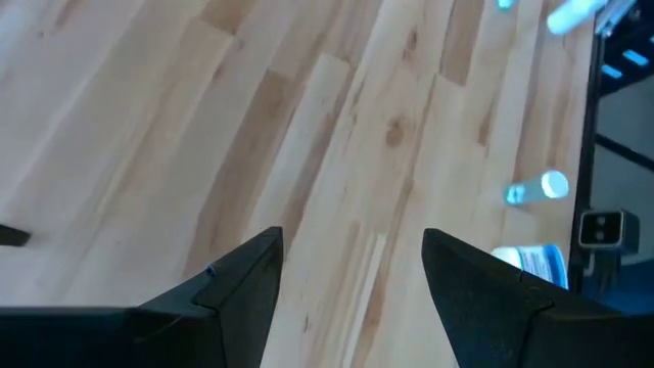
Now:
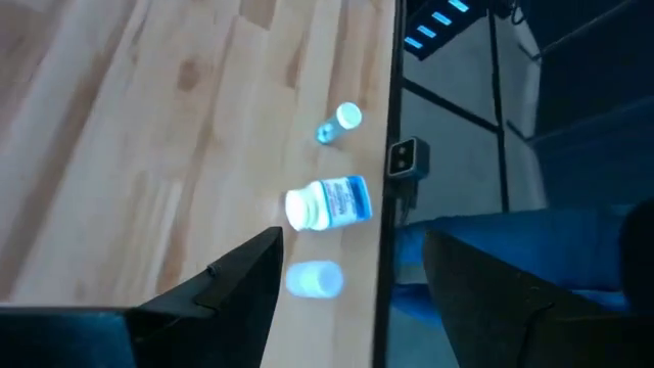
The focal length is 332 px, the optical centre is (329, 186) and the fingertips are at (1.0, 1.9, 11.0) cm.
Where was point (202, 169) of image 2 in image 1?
[403, 222]
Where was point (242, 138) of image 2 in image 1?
[437, 194]
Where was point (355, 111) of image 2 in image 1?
[561, 181]
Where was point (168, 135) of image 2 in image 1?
[376, 188]
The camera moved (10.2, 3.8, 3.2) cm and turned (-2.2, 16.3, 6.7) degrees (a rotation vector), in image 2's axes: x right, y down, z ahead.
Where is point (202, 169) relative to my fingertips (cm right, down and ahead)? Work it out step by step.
Match in image 1: (403, 222)
Lens distortion: small
With the camera's turn undone = (403, 222) rotated by (2.2, -16.3, -6.7) degrees = (310, 205)
Parallax in x = 310 − 202 = 108 px
Pixels from centre = 310 − 329 = -19 px
Depth = (focal length × move right − pixels from centre × move ahead) / parallax = (332 × 10.2 − (-19) × 3.2) / 108 = (3386.4 − (-60.8)) / 108 = 3447.2 / 108 = 31.9 cm
Right of the camera = (x − centre x) × depth / focal length = (202 − 329) × 31.9 / 332 = -12.2 cm
Down from the camera = (y − centre y) × depth / focal length = (169 − 186) × 31.9 / 332 = -1.6 cm
From the fingertips = (right, down, depth) − fingertips = (-12.2, -1.6, 31.9) − (1.0, 1.9, 11.0) = (-13.2, -3.5, 20.9) cm
Between the fingers? no
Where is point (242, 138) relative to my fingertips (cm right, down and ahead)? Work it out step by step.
Match in image 1: (437, 194)
Lens distortion: small
With the camera's turn undone = (437, 194) rotated by (2.2, -16.3, -6.7) degrees = (339, 174)
Parallax in x = 339 − 242 = 97 px
Pixels from centre = 339 − 329 = 10 px
Depth = (focal length × move right − pixels from centre × move ahead) / parallax = (332 × 10.2 − 10 × 3.2) / 97 = (3386.4 − 32) / 97 = 3354.4 / 97 = 34.6 cm
Right of the camera = (x − centre x) × depth / focal length = (242 − 329) × 34.6 / 332 = -9.1 cm
Down from the camera = (y − centre y) × depth / focal length = (138 − 186) × 34.6 / 332 = -5.0 cm
From the fingertips = (right, down, depth) − fingertips = (-9.1, -5.0, 34.6) − (1.0, 1.9, 11.0) = (-10.1, -6.9, 23.6) cm
Between the fingers? no
